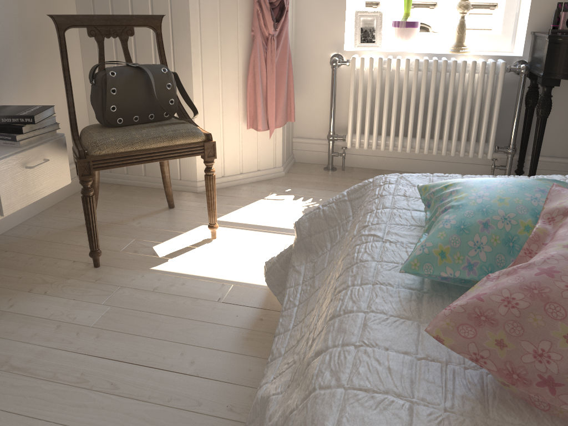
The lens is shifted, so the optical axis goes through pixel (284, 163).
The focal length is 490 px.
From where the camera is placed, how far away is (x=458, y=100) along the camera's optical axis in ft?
8.50

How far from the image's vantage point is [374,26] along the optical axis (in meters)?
2.81

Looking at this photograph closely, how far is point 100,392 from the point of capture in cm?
123

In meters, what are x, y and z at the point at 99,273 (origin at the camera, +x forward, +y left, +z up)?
(1.78, 0.67, -0.40)

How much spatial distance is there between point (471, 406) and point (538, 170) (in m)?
2.51

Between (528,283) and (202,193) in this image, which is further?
(202,193)

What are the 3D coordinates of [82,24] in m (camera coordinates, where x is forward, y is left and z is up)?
(2.02, 0.83, 0.58)

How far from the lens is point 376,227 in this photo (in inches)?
39.9

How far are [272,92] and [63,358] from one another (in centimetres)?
162

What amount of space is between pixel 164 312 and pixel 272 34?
1.50m

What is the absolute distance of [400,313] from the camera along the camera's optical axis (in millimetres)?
726

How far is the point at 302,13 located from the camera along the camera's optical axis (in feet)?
9.22

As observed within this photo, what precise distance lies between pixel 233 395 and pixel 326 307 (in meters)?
0.54

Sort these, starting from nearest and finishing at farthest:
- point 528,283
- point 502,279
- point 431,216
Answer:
point 528,283
point 502,279
point 431,216

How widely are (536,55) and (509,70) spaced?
0.46ft

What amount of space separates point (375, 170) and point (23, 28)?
1969mm

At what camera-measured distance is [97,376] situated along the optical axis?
4.22 feet

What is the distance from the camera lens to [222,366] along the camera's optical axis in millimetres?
1331

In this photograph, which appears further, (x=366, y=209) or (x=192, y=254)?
(x=192, y=254)

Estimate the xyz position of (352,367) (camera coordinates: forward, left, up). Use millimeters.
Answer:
(620, -87, -258)

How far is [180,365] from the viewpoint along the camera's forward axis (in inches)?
52.5

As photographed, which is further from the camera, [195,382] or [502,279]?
[195,382]

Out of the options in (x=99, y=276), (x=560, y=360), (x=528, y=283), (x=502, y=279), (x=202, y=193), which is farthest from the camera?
(x=202, y=193)
